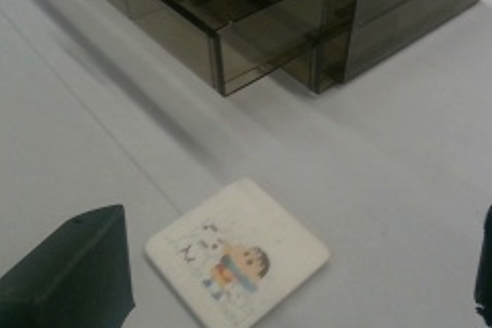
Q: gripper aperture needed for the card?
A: My estimate is 5.6 centimetres.
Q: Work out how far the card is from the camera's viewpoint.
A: Looks like 18.1 centimetres.
